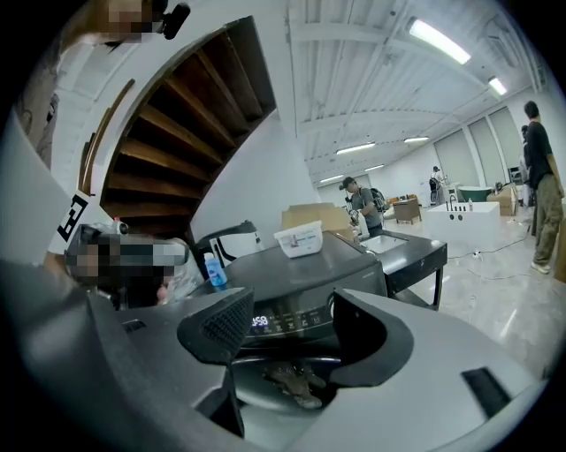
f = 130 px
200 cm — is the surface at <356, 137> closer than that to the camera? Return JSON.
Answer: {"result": false}
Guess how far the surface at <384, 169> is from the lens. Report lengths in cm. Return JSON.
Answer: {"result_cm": 437.3}
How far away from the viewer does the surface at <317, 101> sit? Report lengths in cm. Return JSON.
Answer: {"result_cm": 163.5}
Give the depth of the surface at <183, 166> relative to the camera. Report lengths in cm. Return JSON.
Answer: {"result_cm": 111.7}
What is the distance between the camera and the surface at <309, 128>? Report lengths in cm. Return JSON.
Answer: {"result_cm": 212.7}
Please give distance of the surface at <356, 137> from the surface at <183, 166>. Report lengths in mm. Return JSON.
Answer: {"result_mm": 3932}
